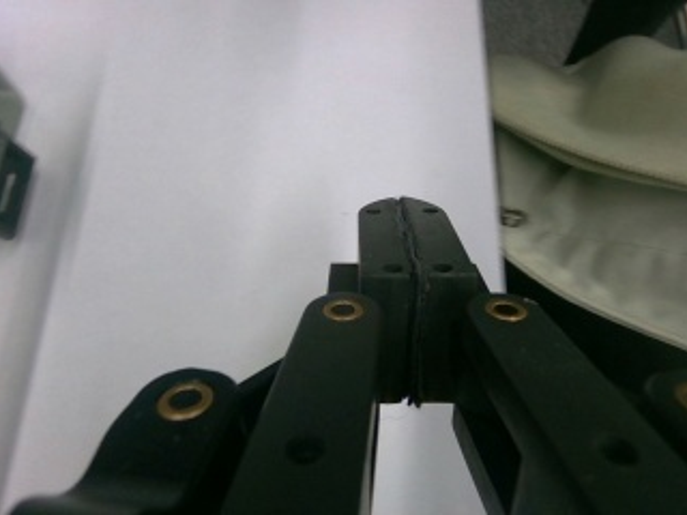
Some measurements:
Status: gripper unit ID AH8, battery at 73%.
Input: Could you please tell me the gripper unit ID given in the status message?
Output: The gripper unit ID is AH8.
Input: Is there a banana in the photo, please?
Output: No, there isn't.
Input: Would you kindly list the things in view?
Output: Black gripper, white surface, beige fabric item, dark object at left edge
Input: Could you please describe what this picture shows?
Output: A black gripper with its jaws closed is held over a plain white surface, with a beige fabric item off to the right and part of a dark object at the left edge.
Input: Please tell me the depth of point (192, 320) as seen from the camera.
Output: About 6 in
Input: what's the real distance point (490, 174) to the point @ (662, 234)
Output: About 3 in
